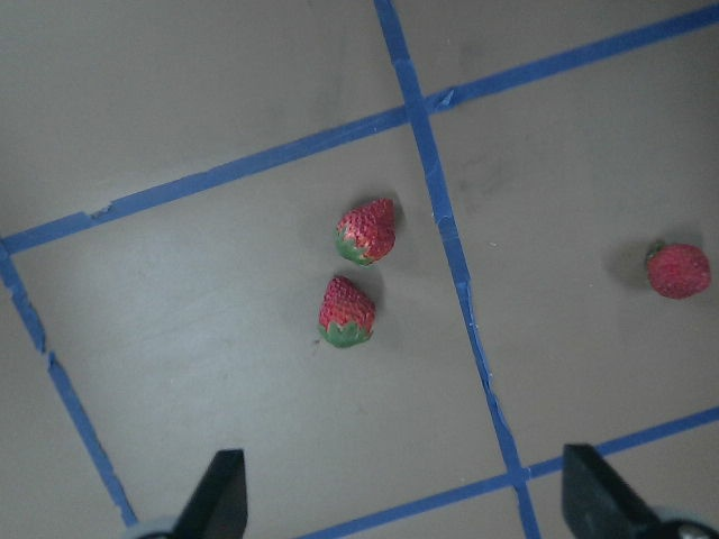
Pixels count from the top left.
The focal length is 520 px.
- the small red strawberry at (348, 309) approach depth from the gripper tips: 12.3 cm
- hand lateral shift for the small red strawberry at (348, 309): Left by 2.0 cm
